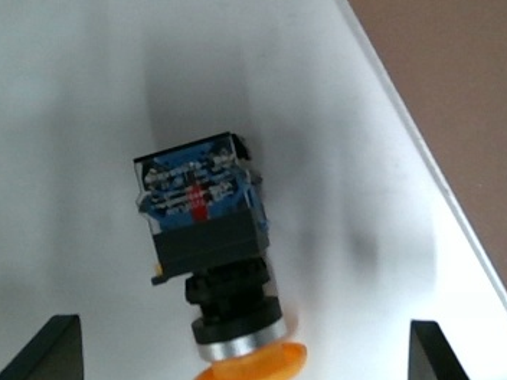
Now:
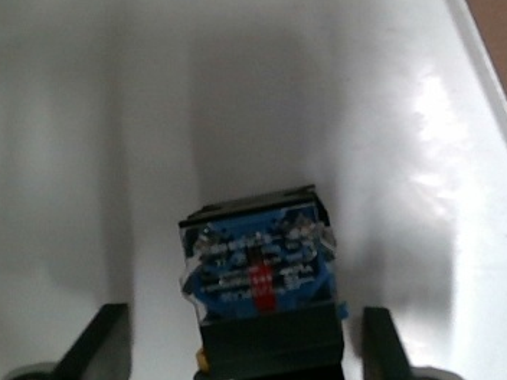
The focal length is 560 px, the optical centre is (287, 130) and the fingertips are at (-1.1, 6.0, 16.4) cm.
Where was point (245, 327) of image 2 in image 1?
[185, 233]
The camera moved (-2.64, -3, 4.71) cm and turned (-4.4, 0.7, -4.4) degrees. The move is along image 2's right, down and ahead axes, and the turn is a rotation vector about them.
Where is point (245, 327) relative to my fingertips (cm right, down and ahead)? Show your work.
In image 1: (185, 233)
Lens distortion: small
With the camera's turn undone = (185, 233) rotated by (4.4, -0.7, 4.4) degrees = (173, 181)
Parallax in y = 181 - 327 = -146 px
Pixels from centre = 181 - 130 = 51 px
Depth = (focal length * move down - pixels from centre * move ahead) / parallax = (560 * (-3) - 51 * 4.71) / (-146) = (-1680 - 240.21) / (-146) = -1920.21 / (-146) = 13.2 cm
Right of the camera = (x - centre x) * depth / focal length = (245 - 287) * 13.2 / 560 = -1.0 cm
Down from the camera = (y - centre y) * depth / focal length = (327 - 130) * 13.2 / 560 = 4.6 cm
From the fingertips = (right, down, depth) - fingertips = (-1.0, 4.6, 13.2) - (-1.1, 6.0, 16.4) = (0.1, -1.4, -3.2) cm
Would the fingertips close on that exact spot? maybe
